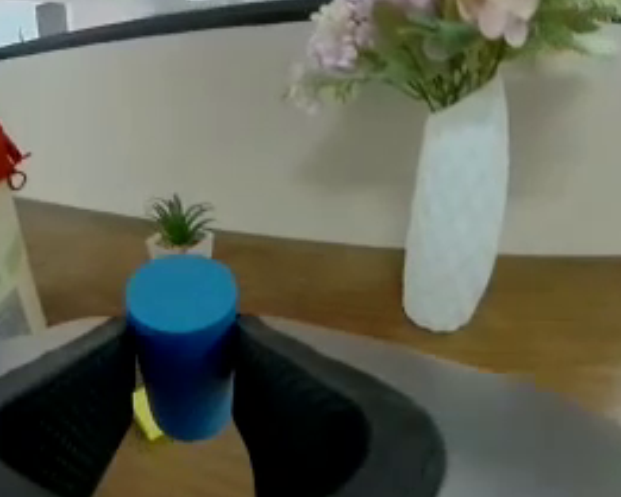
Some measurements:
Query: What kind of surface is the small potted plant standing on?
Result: It is standing on a brown, wood-look surface.
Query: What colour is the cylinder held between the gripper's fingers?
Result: Blue.
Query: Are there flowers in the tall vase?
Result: Yes, there are.
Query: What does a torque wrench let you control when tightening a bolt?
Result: It lets you control how much torque, or twisting force, is applied to the bolt.
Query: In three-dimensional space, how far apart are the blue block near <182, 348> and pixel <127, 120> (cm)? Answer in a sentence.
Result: The straight-line distance between the blue block near <182, 348> and pixel <127, 120> is 41.3 centimetres.
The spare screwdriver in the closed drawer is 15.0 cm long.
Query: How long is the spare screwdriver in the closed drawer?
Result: The spare screwdriver is 15.0 cm long.
